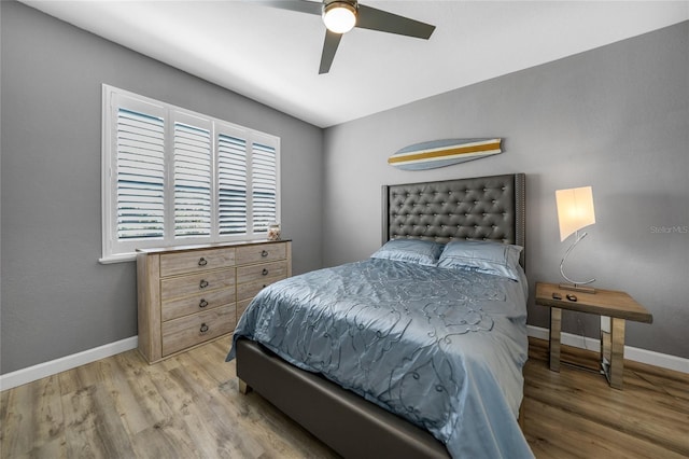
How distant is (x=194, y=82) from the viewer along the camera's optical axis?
2.70m

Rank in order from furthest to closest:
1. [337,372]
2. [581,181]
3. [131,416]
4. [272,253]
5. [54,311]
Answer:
[272,253] → [581,181] → [54,311] → [131,416] → [337,372]

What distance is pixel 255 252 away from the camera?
286cm

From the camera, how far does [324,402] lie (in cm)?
127

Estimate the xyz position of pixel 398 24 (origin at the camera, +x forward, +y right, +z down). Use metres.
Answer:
(1.54, 0.32, -1.20)

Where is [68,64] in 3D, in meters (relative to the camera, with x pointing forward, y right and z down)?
(1.99, -2.10, -1.26)

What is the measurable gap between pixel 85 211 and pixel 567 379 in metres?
3.83

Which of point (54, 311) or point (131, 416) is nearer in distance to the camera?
point (131, 416)

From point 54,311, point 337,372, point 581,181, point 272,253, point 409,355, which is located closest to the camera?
point 409,355

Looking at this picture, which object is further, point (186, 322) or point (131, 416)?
point (186, 322)

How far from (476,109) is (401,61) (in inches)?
39.7

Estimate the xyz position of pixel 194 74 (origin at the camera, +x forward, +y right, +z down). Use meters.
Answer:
(2.68, -1.54, -1.58)

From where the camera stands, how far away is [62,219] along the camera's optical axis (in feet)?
6.47

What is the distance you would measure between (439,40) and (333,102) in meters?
1.48

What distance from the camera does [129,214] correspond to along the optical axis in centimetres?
228

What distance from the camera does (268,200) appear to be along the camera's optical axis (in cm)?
349

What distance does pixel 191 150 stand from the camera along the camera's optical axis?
2676mm

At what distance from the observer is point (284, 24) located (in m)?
1.95

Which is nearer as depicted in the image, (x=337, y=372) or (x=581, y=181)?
(x=337, y=372)

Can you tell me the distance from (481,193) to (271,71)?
2.45 meters

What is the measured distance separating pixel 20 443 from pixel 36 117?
203 cm

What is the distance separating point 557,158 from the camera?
241 centimetres

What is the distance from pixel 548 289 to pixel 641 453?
3.50ft
